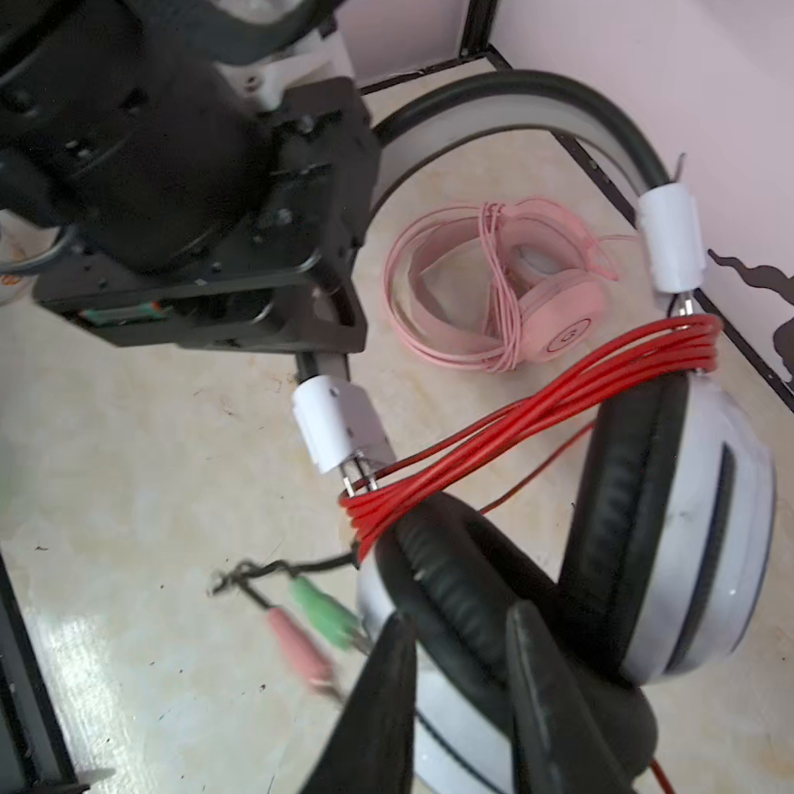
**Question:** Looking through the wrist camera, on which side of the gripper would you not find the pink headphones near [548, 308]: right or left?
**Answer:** left

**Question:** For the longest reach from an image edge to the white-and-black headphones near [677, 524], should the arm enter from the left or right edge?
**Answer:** left

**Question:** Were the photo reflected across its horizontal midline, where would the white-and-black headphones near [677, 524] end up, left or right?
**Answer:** right

